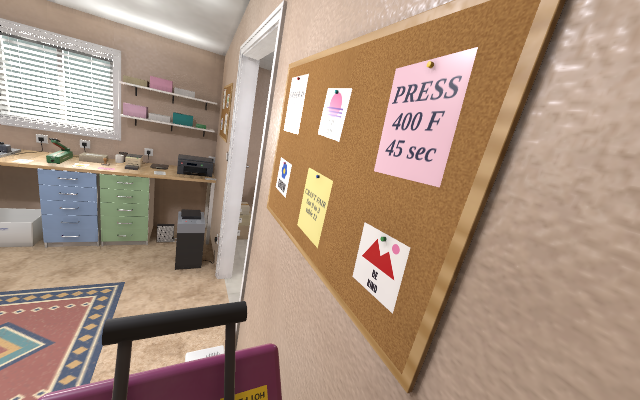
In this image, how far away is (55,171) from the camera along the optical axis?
7.413 feet

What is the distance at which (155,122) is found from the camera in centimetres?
292.2

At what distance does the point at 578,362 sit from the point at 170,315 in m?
0.46

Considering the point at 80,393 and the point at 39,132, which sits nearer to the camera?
the point at 80,393

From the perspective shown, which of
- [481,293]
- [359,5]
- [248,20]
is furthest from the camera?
[248,20]

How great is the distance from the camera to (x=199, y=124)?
2947 millimetres

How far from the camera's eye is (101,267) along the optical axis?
7.604 ft

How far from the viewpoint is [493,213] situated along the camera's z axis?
332mm

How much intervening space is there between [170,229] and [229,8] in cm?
231.0

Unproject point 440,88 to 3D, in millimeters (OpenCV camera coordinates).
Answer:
(190, -176, 398)

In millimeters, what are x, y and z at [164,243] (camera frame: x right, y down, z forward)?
(-1800, 503, 2916)

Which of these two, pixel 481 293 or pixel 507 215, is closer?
pixel 507 215

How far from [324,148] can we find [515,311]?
54.8cm

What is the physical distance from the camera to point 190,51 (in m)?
2.85

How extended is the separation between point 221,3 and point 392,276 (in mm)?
2408

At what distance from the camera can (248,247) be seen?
1.41m

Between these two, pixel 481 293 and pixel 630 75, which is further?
pixel 481 293

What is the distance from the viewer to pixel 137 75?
8.922 feet

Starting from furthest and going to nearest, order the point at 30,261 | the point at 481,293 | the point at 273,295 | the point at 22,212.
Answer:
the point at 22,212 → the point at 30,261 → the point at 273,295 → the point at 481,293

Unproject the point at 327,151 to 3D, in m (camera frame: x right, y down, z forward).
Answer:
(0.021, -0.135, 0.702)

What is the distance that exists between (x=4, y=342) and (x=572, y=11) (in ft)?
8.93

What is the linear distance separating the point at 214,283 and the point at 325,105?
2261mm

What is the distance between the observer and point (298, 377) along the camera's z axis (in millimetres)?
809
